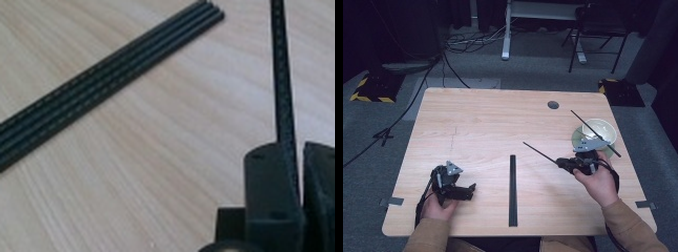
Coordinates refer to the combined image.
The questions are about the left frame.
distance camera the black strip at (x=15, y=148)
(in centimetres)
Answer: 22.6 centimetres
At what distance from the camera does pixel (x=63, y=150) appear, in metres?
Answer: 0.224 metres
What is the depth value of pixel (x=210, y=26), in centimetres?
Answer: 24.7 centimetres
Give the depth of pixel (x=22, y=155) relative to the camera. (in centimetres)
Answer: 22.6 centimetres
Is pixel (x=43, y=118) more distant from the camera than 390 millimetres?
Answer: No
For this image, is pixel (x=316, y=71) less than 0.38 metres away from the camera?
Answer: Yes
